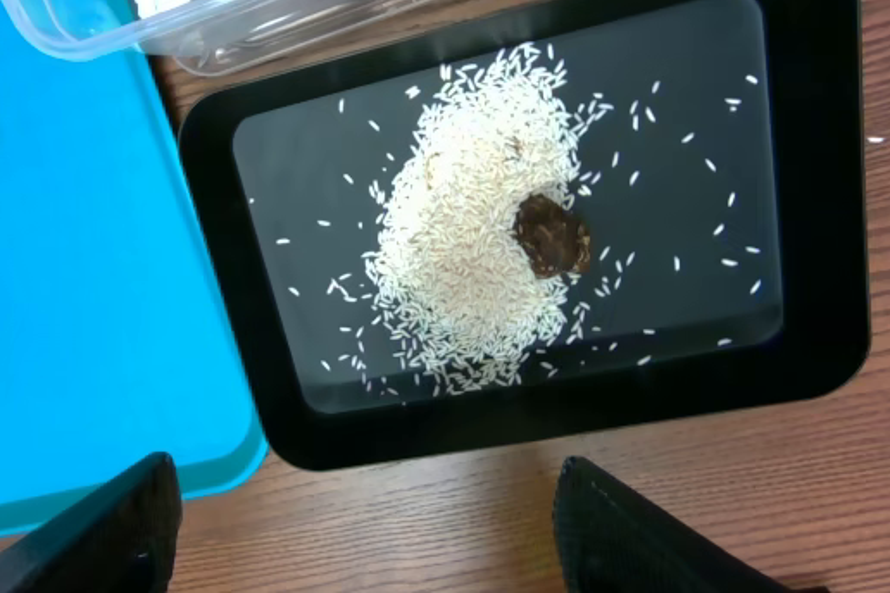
Prompt: Approach-axis distance from fingertips to the black tray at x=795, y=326, please. In m, please.
Response: 0.16

Prompt: Looking at the gripper, is the black tray off to its left or its right?
Response: right

